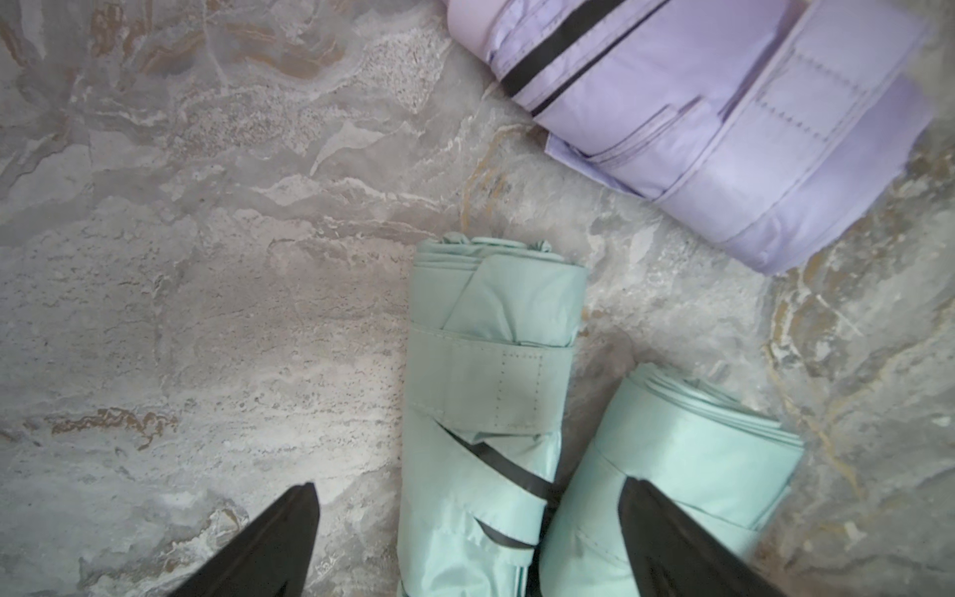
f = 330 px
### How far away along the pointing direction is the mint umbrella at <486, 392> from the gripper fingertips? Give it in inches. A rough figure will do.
1 inch.

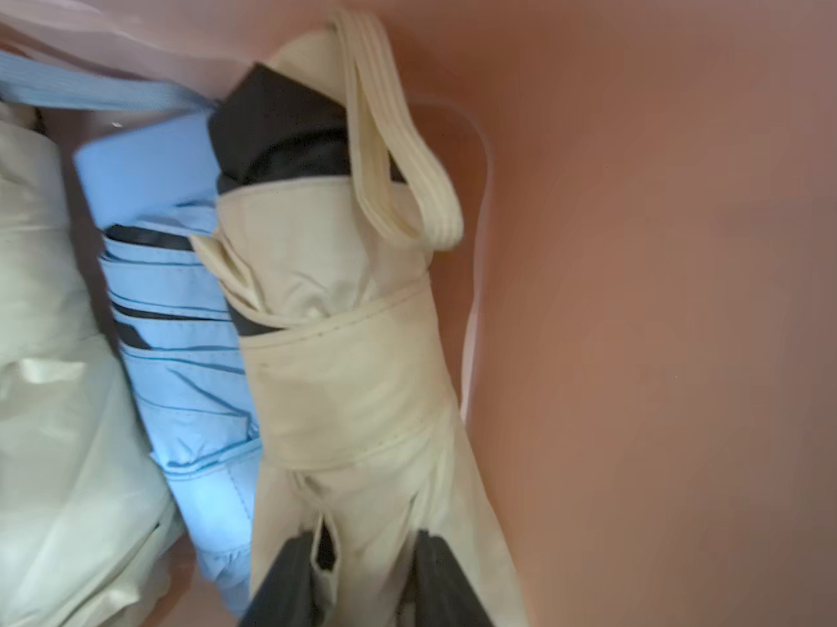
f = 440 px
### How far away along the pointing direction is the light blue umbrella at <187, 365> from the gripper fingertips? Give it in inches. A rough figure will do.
2 inches.

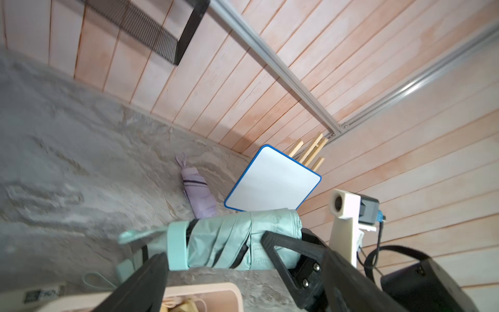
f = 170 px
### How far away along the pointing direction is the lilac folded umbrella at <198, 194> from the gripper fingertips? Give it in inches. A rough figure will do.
14 inches.

